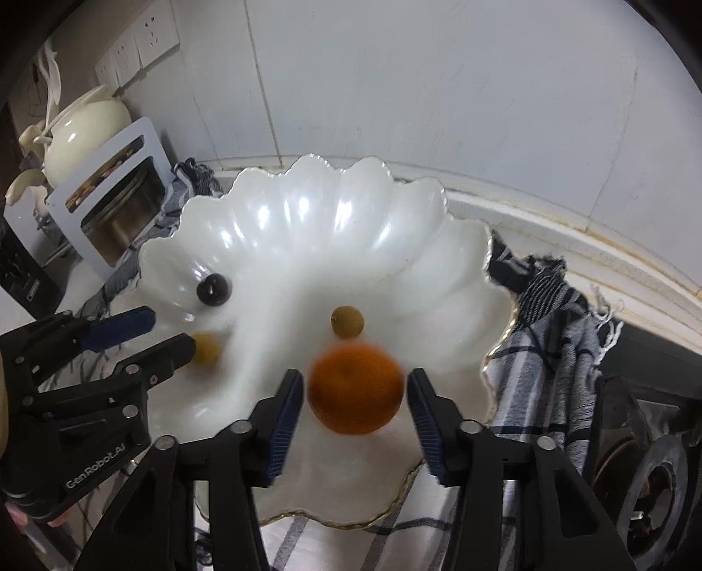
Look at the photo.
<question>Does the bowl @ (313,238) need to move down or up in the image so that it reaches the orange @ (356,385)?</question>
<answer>down</answer>
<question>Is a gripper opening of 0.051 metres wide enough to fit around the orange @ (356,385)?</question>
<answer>yes</answer>
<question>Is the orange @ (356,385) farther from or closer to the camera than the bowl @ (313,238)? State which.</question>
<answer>closer</answer>
